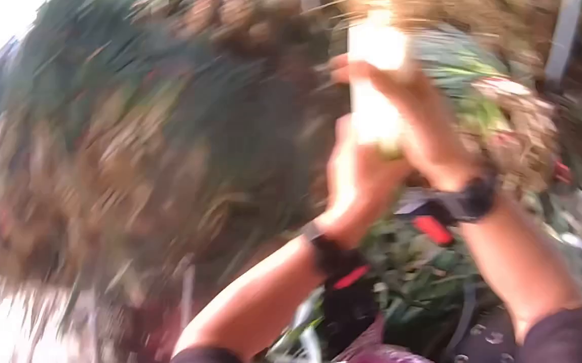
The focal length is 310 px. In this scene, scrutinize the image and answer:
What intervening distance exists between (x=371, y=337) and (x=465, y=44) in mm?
1122

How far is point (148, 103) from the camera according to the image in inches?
39.20

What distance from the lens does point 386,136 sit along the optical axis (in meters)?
0.319

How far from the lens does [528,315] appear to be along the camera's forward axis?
0.232 meters

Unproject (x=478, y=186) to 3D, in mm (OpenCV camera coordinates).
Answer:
(164, 4, 237)

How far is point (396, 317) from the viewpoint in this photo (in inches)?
27.55

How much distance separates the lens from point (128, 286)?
0.961 m

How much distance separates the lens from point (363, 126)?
323 millimetres

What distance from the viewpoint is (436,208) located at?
0.262 metres

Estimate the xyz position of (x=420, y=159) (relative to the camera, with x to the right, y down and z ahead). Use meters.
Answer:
(0.112, -0.019, 0.253)

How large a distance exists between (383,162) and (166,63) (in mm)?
1147

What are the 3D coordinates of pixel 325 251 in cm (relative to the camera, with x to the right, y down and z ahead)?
(3.6, 7.4, 32.3)

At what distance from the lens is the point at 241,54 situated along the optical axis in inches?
59.12

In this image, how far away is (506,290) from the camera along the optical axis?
251mm
